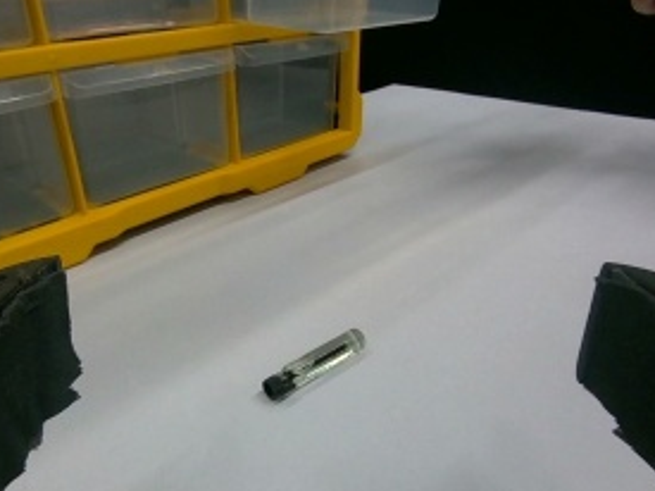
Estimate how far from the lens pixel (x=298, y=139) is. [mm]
425
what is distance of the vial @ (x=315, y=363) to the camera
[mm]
216
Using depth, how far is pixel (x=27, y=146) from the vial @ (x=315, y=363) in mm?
192
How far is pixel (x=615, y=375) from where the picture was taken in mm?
87
